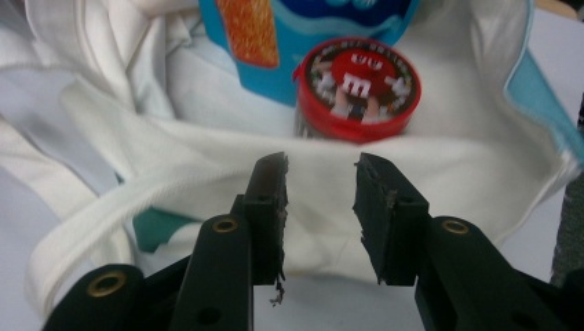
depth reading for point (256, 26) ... 19.3 cm.
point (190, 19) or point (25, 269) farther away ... Point (190, 19).
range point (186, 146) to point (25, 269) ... 12.1 cm.
